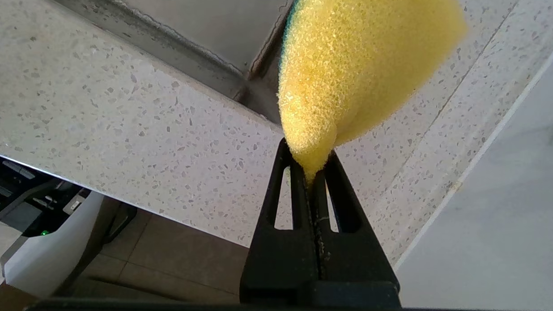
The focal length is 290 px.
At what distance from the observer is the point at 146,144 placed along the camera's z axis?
20.5cm

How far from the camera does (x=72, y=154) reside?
0.20m

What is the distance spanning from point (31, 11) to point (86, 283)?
1.36 metres

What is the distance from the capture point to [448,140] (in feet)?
0.75

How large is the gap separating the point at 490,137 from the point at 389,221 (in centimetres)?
9.8

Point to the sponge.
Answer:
[357,69]

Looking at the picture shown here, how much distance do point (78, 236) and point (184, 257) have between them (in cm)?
50.7

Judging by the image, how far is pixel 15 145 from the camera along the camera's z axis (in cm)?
18.7

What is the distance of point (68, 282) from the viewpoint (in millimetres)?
931

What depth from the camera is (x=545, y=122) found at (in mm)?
186

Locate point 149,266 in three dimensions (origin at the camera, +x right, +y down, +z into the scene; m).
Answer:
(-0.558, 0.488, 1.266)

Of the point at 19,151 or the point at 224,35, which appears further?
the point at 224,35

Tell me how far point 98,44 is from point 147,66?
30mm

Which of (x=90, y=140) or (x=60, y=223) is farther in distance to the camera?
(x=60, y=223)

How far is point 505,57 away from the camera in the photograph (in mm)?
214

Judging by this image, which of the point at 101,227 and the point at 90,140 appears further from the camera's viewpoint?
the point at 101,227

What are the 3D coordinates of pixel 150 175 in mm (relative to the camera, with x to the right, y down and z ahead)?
(-93, 15, 212)

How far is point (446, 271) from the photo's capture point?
0.20m
